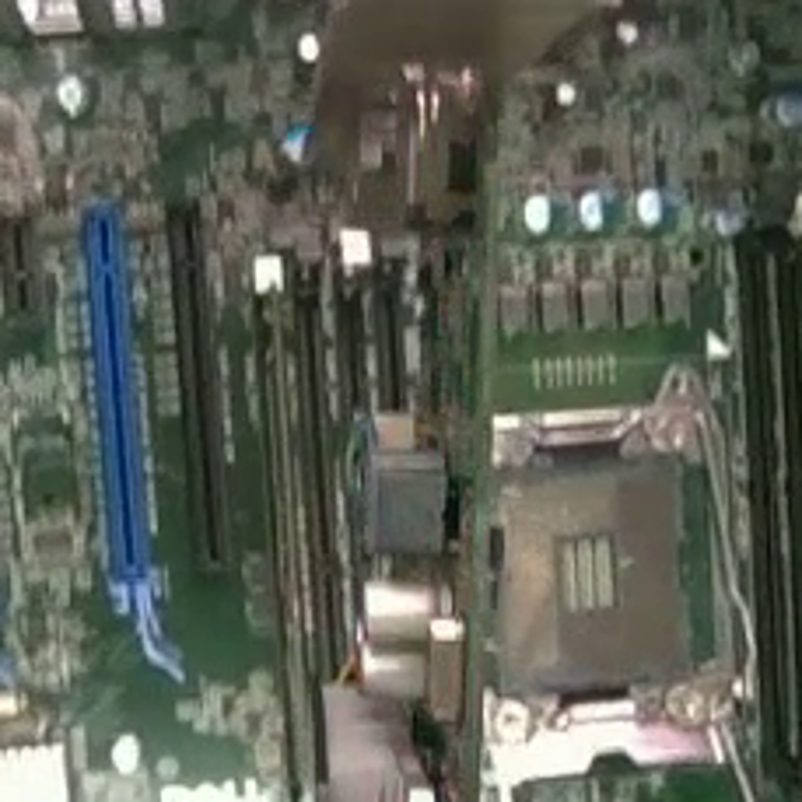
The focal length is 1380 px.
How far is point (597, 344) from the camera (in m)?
0.352
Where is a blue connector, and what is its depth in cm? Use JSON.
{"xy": [131, 579], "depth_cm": 33.7}
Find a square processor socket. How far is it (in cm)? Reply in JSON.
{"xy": [590, 527], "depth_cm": 35.2}
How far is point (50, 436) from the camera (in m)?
0.342
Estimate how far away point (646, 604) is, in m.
0.354
